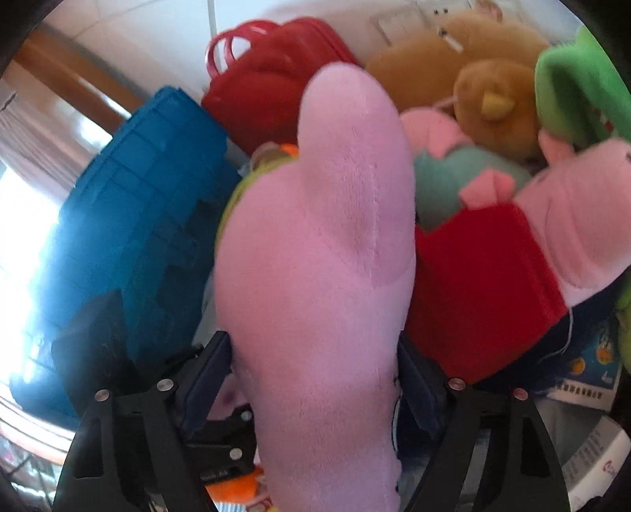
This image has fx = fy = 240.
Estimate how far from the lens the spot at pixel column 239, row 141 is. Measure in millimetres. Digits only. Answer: 429
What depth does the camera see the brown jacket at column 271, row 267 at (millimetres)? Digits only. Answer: Not in frame.
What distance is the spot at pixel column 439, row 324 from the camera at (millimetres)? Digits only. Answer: 120
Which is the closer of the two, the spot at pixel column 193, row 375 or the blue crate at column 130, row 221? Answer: spot at pixel column 193, row 375
